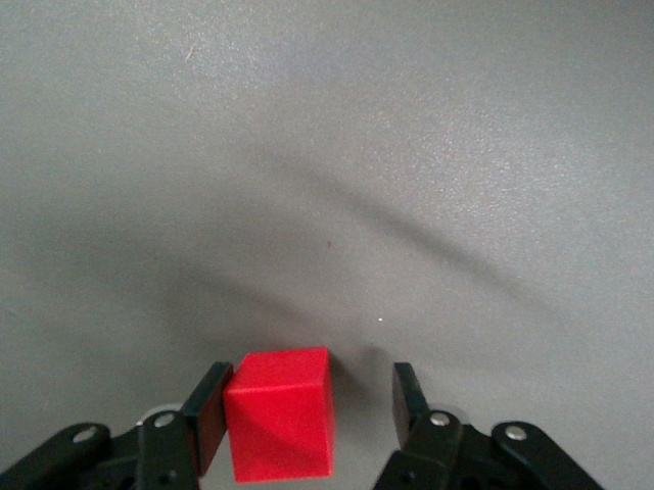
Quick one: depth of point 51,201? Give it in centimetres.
~16.5 centimetres
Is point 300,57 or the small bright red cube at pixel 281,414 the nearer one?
the small bright red cube at pixel 281,414
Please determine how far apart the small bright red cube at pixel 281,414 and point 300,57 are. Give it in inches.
~5.4 inches
